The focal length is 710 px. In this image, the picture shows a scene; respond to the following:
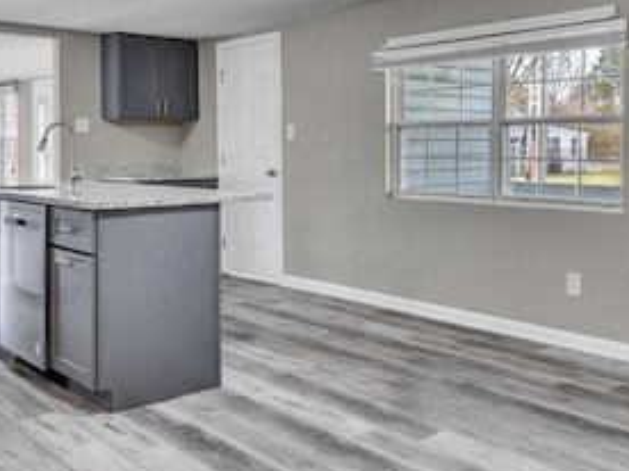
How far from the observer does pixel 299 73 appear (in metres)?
5.56

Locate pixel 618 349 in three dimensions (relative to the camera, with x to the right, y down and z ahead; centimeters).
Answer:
(159, 58, 388)

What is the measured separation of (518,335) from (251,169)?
279cm

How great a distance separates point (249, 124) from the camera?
6122mm

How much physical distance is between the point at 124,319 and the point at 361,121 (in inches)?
103

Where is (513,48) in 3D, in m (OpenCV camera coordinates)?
(1.15, -1.09, 4.05)

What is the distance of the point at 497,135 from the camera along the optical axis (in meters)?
4.30

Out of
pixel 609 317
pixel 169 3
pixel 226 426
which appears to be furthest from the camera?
pixel 169 3

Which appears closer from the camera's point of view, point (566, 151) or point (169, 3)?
point (566, 151)

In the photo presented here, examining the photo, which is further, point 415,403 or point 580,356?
point 580,356

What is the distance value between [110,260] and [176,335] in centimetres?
48

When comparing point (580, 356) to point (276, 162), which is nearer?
point (580, 356)

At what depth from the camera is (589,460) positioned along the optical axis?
2.66 meters

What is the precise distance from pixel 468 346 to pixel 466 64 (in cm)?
173

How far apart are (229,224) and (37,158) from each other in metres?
4.23

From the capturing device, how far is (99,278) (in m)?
2.99

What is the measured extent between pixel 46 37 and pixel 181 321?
372 cm

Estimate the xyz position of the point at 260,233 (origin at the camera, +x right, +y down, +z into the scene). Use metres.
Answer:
(-0.46, -0.04, 6.06)

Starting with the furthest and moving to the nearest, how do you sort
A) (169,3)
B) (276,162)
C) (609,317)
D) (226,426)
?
(276,162) → (169,3) → (609,317) → (226,426)

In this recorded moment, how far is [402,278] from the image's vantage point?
16.1 feet

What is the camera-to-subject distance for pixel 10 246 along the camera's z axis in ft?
11.9

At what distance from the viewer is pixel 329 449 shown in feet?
8.94

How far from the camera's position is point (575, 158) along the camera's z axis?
4.01 metres
